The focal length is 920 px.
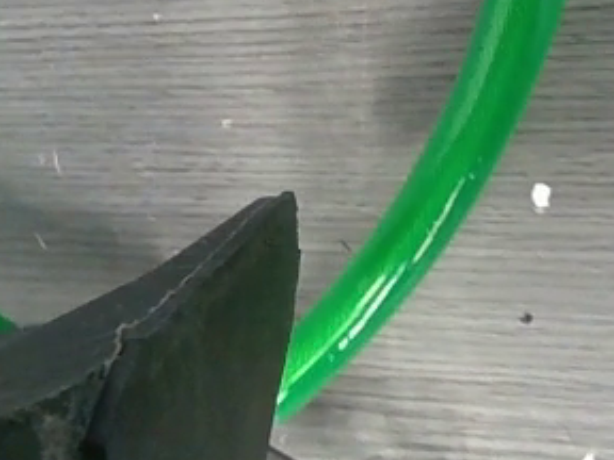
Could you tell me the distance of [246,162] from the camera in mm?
184

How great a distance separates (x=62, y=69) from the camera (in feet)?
0.623

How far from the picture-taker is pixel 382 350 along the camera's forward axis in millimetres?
195

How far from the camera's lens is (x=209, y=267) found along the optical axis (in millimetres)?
118

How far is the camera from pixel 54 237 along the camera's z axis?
21.6 centimetres

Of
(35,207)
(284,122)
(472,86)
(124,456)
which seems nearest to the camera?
(124,456)

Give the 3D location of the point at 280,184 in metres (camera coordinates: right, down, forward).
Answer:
(-0.004, -0.009, 0.183)

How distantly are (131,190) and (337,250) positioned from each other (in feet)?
0.150

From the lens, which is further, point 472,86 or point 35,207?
point 35,207

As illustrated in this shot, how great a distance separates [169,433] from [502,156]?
3.36 inches

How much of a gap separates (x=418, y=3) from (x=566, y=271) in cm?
5.7

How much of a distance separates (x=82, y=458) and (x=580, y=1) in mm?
102

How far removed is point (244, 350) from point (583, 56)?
7.1cm

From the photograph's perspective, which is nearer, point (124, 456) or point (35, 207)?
point (124, 456)

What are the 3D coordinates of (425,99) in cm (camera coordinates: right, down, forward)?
(2.1, -2.3, 16.1)

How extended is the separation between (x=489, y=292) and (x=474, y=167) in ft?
0.132

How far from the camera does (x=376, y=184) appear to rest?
174 millimetres

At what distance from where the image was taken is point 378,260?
15.6 cm

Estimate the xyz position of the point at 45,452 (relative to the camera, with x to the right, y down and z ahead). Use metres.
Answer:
(-0.018, 0.015, 0.071)

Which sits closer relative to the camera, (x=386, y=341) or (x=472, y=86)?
(x=472, y=86)

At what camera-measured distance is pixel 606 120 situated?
0.487ft

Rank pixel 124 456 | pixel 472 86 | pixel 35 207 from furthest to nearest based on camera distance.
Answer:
pixel 35 207 → pixel 472 86 → pixel 124 456

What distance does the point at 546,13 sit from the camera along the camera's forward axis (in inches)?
5.18
